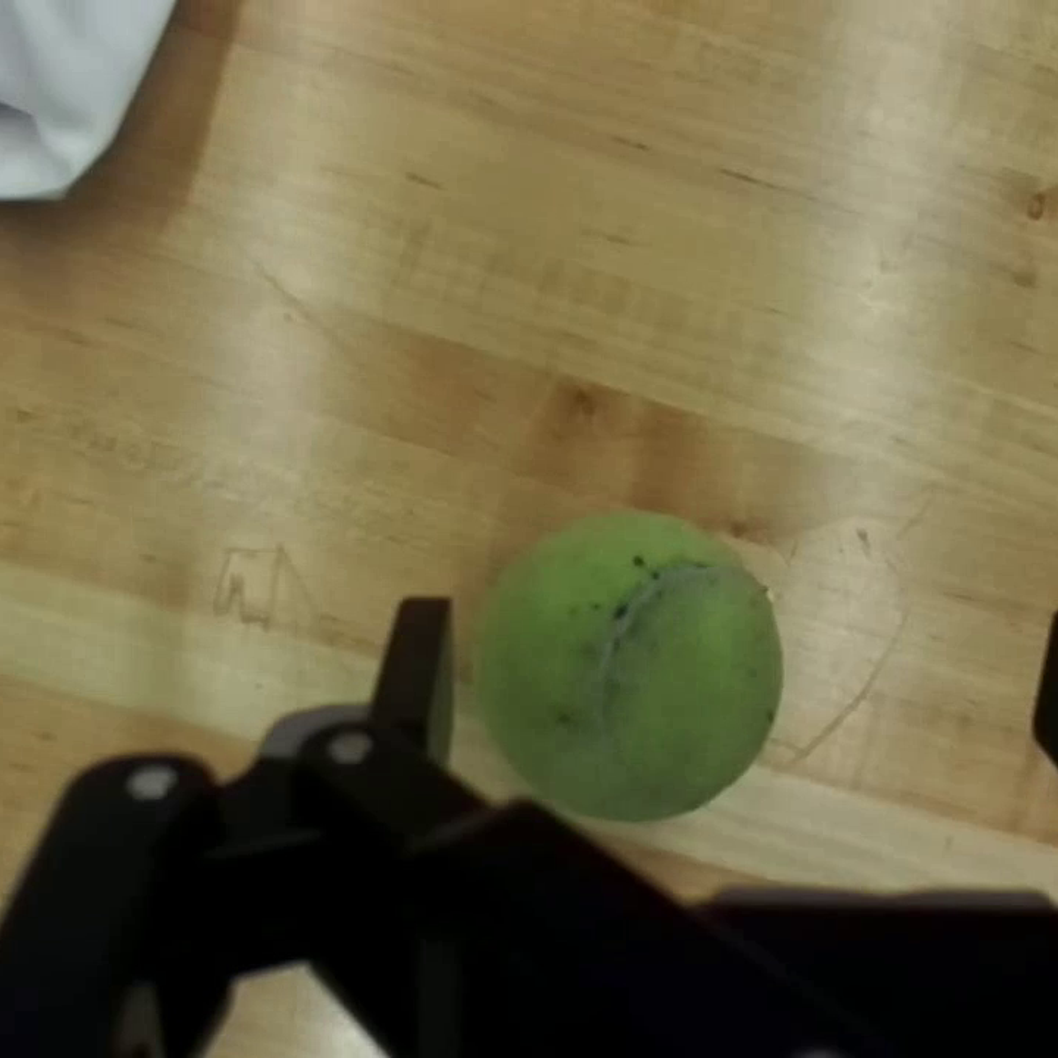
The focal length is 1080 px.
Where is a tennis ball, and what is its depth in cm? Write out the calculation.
Location: (631, 656)
Opposite edges: (628, 513), (628, 820)
Span in the image = 820 − 513 = 307 px
True span ≈ 6.4 cm
Distance = focal length × true span / span in the image = 1080 × 6.4 / 307 = 22.5 cm
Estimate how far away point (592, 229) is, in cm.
26.0
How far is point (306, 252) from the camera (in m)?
0.256
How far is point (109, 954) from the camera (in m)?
0.083
